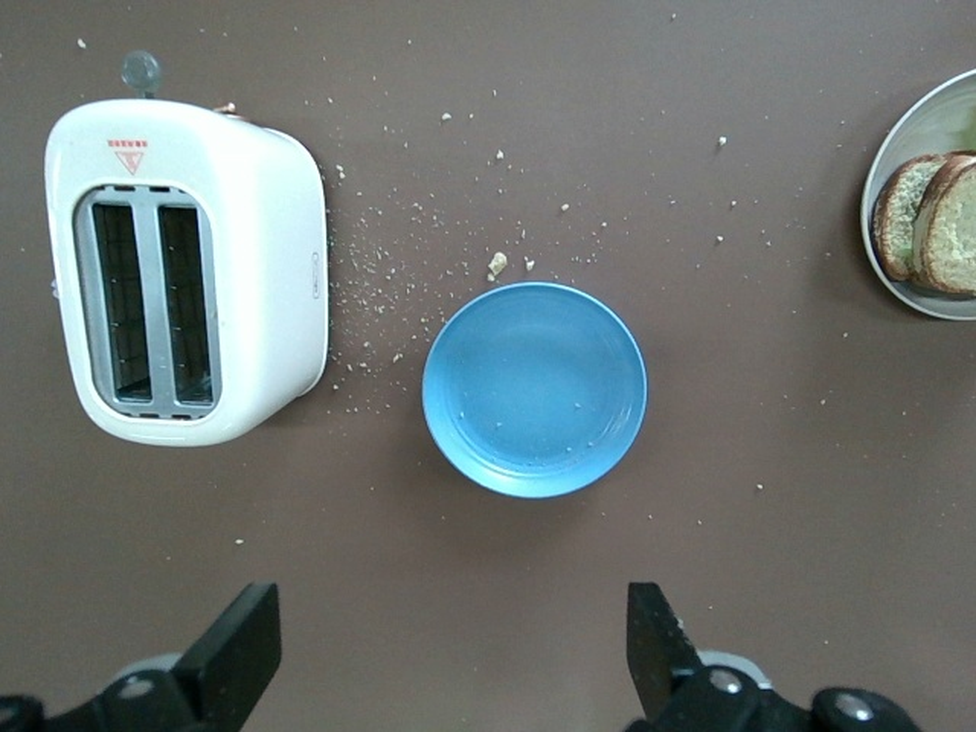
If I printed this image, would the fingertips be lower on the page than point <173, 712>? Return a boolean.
false

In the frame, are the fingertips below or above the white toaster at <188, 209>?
below

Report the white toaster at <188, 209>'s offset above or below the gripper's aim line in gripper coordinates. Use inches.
up: 5.7

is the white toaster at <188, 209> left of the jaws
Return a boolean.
true

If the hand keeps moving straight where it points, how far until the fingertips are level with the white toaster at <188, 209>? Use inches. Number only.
8.5

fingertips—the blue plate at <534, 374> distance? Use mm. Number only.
382

